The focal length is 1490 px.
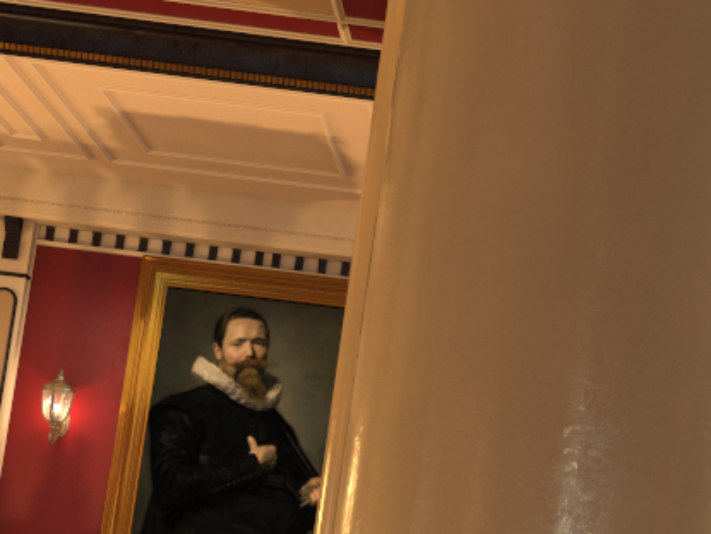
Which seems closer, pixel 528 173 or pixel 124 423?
pixel 528 173

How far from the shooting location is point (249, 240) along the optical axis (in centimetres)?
1503

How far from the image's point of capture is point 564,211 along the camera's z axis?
0.93 metres

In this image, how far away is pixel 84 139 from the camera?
46.7ft

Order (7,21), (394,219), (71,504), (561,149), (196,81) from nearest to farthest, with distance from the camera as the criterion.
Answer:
1. (561,149)
2. (394,219)
3. (7,21)
4. (196,81)
5. (71,504)

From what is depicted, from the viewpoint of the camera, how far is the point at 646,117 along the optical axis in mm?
937

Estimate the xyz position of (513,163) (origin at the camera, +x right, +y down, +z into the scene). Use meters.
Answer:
(0.10, -0.06, 0.96)

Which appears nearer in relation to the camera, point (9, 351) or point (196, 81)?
point (196, 81)

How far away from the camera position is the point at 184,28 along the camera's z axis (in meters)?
11.0

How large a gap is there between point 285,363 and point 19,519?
9.68 ft

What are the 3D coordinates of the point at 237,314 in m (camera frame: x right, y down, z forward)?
(-1.14, 0.48, 15.22)

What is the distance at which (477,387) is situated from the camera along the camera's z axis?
3.04 feet

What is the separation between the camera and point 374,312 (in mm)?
1030

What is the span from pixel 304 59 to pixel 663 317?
10152mm

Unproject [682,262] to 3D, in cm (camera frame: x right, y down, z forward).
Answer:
(20, -1, 92)

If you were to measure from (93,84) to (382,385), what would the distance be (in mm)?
12102

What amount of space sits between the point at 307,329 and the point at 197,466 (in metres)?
1.71

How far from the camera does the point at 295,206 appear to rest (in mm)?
15049

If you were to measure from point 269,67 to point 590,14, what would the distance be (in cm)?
1011

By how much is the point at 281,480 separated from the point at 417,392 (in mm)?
13945

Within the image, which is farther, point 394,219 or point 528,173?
point 394,219

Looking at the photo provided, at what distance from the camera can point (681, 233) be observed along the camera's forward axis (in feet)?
3.02

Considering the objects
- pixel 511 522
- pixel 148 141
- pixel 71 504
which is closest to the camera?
pixel 511 522
